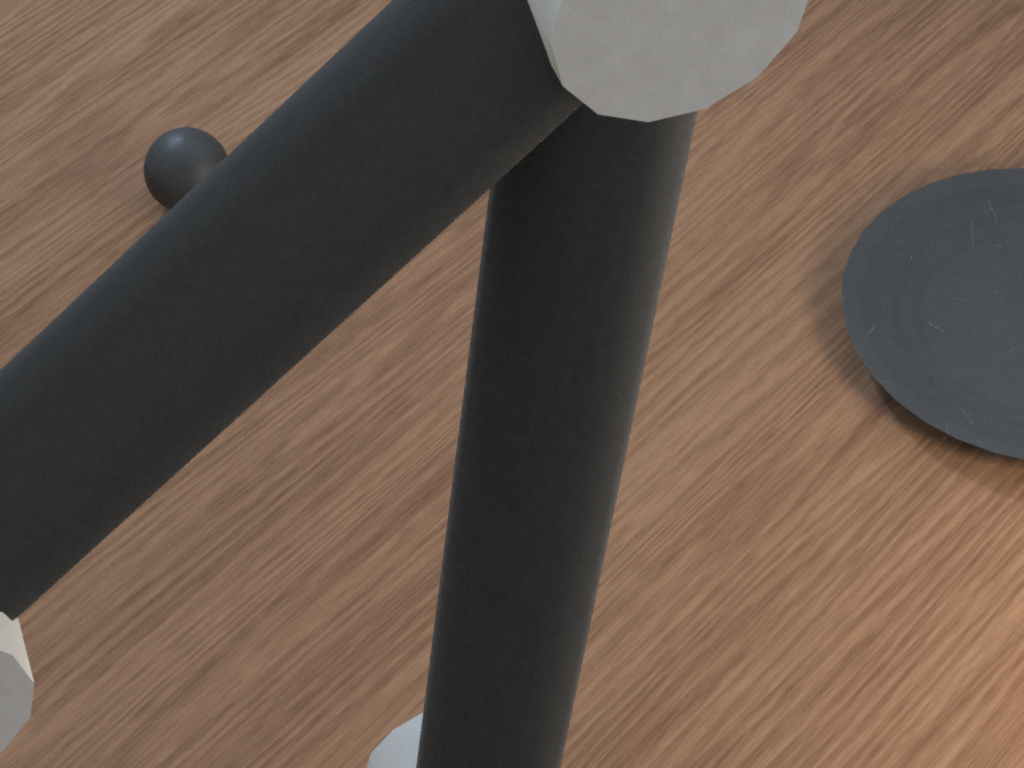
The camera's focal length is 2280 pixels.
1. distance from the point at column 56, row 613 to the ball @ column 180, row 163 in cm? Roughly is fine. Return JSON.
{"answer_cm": 33}
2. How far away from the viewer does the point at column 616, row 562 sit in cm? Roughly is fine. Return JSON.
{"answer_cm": 133}
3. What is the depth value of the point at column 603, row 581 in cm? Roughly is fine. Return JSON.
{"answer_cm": 132}
